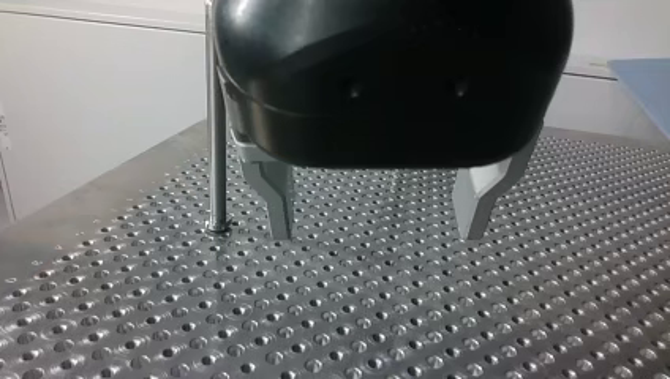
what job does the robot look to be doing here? Not clear from one frame; the open gripper is just positioned over the perforated plate with nothing visible between its fingers.
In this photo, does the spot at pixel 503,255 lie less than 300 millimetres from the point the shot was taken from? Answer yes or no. no
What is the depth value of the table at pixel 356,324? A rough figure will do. about 271 millimetres
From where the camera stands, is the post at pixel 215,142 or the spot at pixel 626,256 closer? the post at pixel 215,142
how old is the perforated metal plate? Can't tell its age from the photo.
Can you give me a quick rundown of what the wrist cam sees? A black rounded gripper body with two grey fingers hangs over a metal plate covered in a regular grid of holes. A thin metal rod stands upright on the plate to the left of the fingers. Behind it are pale white surfaces, with a bluish flat surface at the right edge.
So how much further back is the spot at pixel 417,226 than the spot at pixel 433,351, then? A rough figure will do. about 134 millimetres
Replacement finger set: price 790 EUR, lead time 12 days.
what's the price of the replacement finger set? It's 790 EUR.
